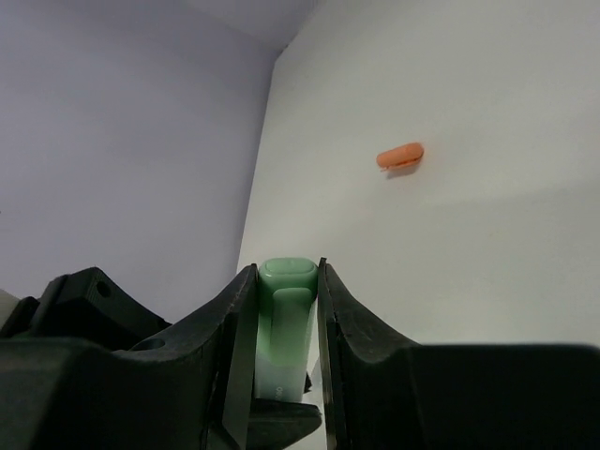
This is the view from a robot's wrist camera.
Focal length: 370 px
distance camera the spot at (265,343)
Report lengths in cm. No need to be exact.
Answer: It's 15cm away.
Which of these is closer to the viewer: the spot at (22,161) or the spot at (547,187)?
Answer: Should be the spot at (547,187).
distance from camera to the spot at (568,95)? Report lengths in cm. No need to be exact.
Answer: Around 22cm.
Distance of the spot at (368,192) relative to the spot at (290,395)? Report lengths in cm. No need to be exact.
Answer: My estimate is 26cm.
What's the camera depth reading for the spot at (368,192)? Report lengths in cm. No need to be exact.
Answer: 39cm from the camera.
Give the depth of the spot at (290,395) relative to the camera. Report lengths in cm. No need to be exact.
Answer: Close to 17cm.
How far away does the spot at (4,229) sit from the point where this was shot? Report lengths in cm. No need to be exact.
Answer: The spot at (4,229) sits about 57cm away.
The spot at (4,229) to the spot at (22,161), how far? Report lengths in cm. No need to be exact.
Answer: I'd say 11cm.
